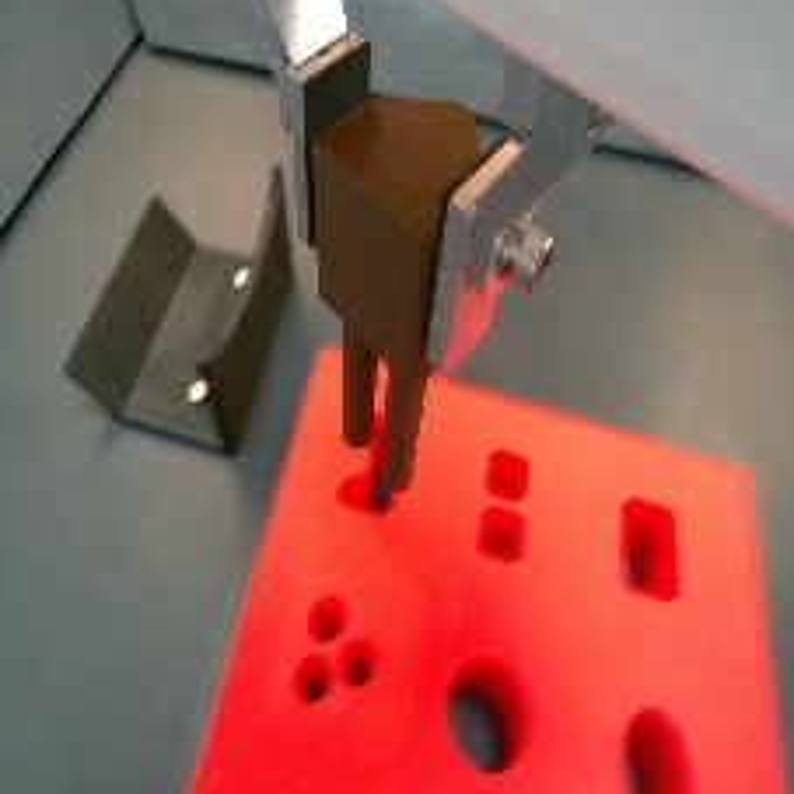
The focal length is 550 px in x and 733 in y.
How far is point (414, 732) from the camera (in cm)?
22.8
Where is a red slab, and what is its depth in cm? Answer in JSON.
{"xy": [596, 589], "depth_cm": 25.2}
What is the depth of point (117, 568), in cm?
31.2
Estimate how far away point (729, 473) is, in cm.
27.7
